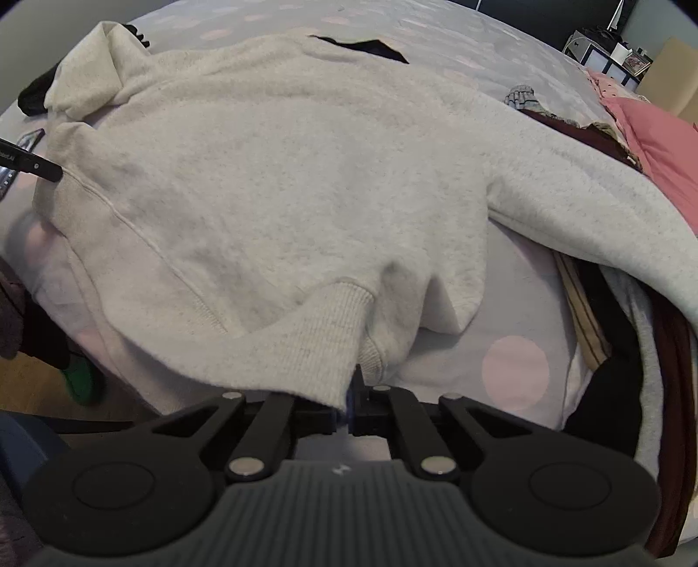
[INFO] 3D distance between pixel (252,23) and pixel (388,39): 29 centimetres
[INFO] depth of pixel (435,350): 24 centimetres
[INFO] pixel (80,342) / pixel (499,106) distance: 52 centimetres
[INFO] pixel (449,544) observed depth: 4 centimetres
